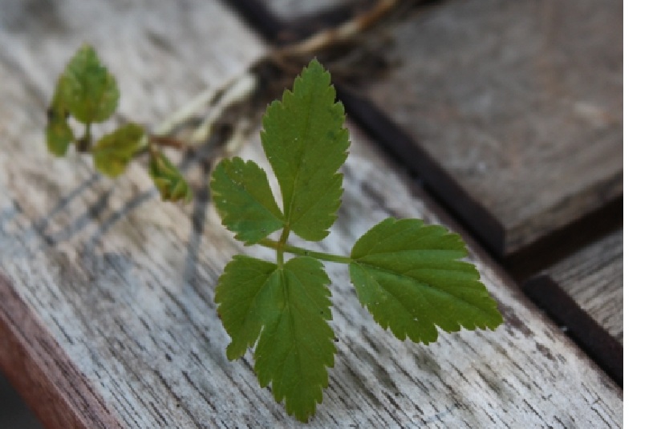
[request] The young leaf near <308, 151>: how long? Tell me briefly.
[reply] Roughly 2 in.
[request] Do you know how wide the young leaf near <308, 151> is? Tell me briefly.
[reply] About 1 in.
